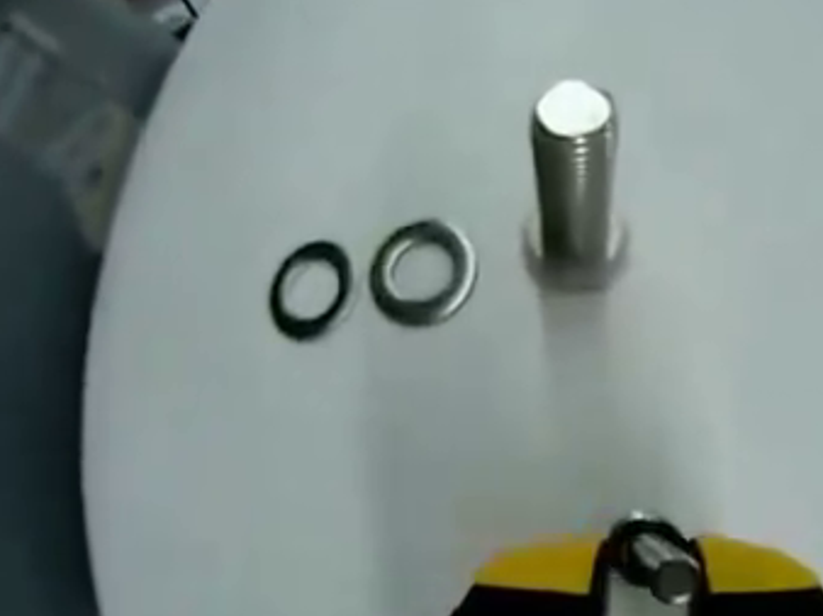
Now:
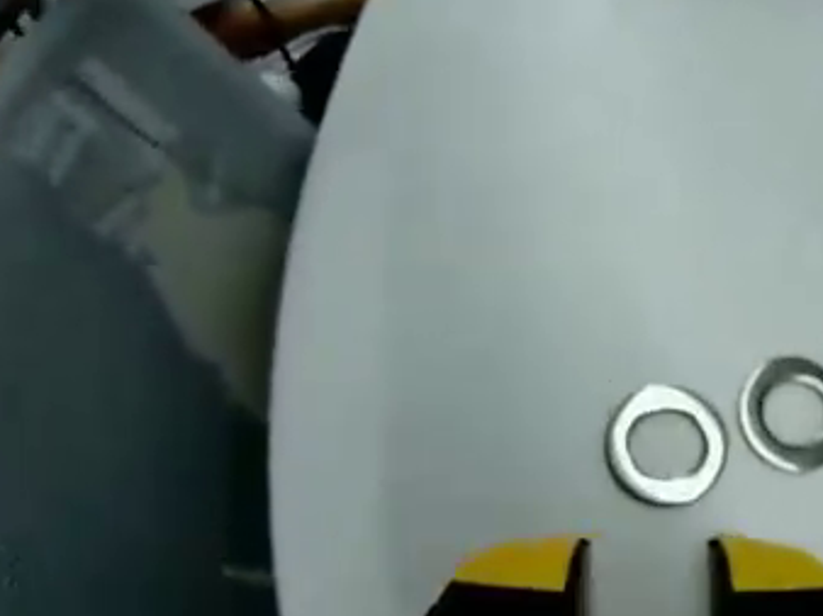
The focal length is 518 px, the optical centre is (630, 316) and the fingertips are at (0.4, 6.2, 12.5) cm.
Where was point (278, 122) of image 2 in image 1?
[153, 50]
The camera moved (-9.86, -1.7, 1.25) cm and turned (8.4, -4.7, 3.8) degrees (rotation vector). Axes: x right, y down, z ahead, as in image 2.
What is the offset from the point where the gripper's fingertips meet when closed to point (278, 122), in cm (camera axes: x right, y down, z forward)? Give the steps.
In image 1: (153, 50)
Lens distortion: too large to triangulate
Depth by eye ≈ 20.2 cm
Right of the camera ≈ -17.6 cm
Down from the camera ≈ -9.7 cm
From the fingertips = (right, down, depth) - fingertips = (-17.6, -9.7, 20.2) - (0.4, 6.2, 12.5) = (-18.0, -15.9, 7.7) cm
If I closed now, would that point be between the fingertips? no
